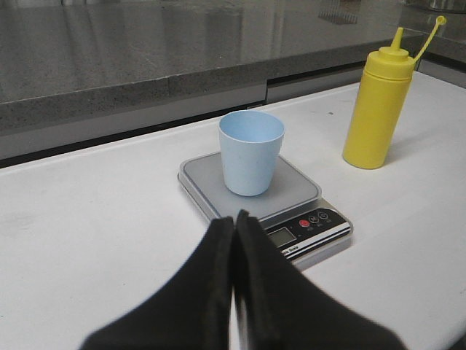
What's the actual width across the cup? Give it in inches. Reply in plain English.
Side to side, the width of the cup is about 2.5in.
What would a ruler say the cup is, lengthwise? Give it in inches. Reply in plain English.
The object referred to as the cup is roughly 4.1in long.
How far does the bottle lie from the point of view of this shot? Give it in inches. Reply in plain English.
The scene depth at the bottle is 18.6in.
